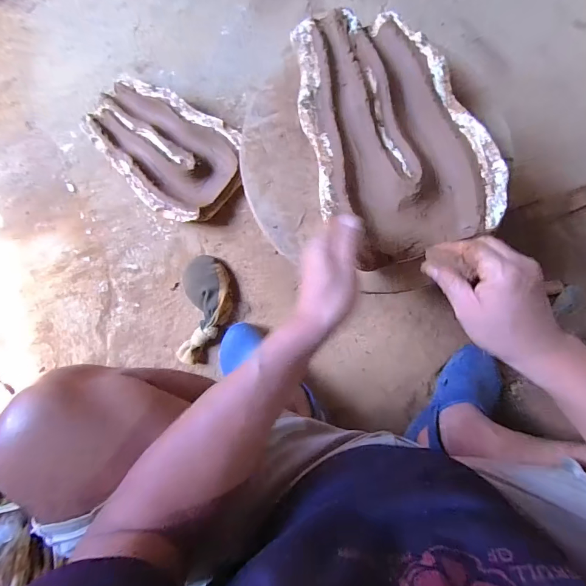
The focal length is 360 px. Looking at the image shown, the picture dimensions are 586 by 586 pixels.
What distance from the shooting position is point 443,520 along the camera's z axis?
295 mm

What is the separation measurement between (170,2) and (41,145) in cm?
45.3

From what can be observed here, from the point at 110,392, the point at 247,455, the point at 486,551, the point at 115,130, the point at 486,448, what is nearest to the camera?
the point at 486,551

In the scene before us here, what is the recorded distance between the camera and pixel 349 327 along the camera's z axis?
2.586 feet

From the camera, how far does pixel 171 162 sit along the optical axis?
2.405 feet

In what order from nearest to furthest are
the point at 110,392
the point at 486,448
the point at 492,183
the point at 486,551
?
the point at 486,551 → the point at 110,392 → the point at 492,183 → the point at 486,448

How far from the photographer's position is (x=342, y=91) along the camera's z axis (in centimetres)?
47.3

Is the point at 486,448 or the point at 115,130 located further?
the point at 115,130

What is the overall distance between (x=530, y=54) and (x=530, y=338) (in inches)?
35.48

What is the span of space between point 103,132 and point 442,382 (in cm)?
87.6

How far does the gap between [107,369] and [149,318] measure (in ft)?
1.331

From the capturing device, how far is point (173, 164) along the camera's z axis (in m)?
0.734

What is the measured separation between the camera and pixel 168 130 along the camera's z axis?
2.442 ft

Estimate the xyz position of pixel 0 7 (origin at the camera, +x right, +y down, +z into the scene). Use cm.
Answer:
(-67.9, -66.6, 81.1)

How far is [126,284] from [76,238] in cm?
14.8

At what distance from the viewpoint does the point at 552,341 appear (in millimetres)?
318

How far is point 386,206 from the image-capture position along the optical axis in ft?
1.546

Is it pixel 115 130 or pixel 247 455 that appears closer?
pixel 247 455

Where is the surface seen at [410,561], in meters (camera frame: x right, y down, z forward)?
(0.076, 0.172, 0.246)

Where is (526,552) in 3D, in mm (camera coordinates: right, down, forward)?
(159, 175, 256)

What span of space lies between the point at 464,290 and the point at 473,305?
0.020 m

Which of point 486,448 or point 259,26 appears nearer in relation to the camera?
point 486,448

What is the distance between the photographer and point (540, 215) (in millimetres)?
845
